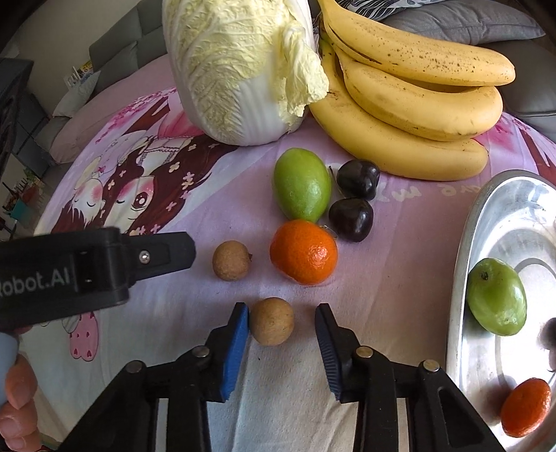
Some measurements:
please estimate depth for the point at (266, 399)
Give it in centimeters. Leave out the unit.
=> 10.0
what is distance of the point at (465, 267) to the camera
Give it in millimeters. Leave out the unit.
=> 84
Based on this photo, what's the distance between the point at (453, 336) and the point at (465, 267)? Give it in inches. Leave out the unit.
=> 1.4
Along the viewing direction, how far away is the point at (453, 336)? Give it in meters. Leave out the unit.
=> 0.071
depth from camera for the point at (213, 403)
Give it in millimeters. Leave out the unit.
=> 103
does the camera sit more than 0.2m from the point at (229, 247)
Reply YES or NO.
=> NO
